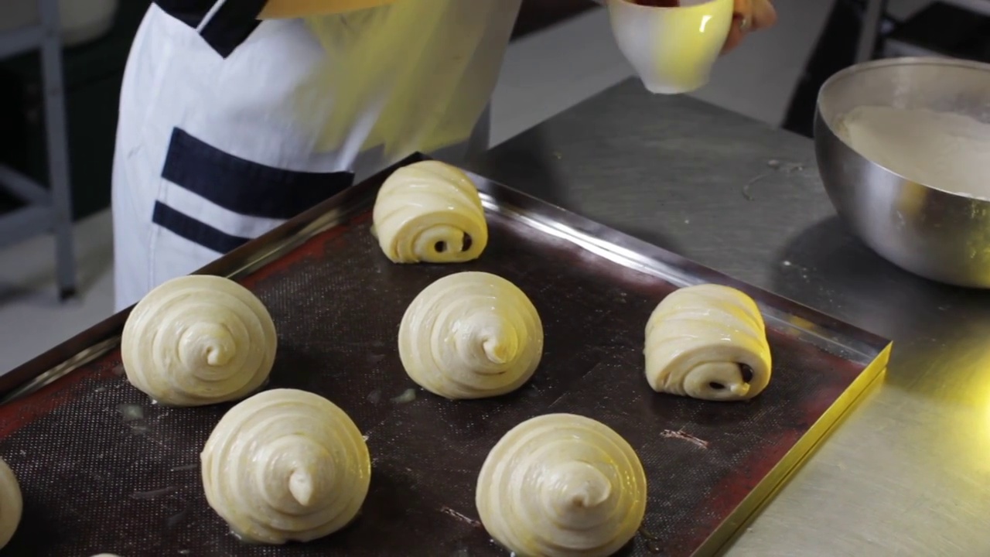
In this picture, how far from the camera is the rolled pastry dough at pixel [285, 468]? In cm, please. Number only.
94.6
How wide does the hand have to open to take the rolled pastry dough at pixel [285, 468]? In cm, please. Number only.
10.0
